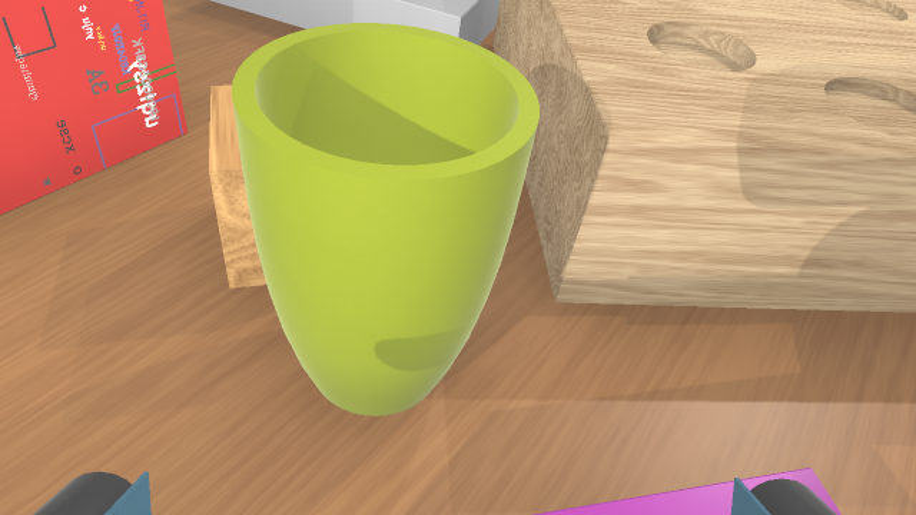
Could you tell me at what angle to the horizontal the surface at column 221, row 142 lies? approximately 0°
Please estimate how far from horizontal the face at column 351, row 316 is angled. approximately 86°
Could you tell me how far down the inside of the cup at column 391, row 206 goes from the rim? approximately 90 mm
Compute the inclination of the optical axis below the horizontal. approximately 43°
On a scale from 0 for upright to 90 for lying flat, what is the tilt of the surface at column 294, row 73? approximately 0°
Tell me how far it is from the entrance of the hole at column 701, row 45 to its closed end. approximately 8 mm
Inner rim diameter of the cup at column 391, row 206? approximately 58 mm
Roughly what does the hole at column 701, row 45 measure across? approximately 42 mm
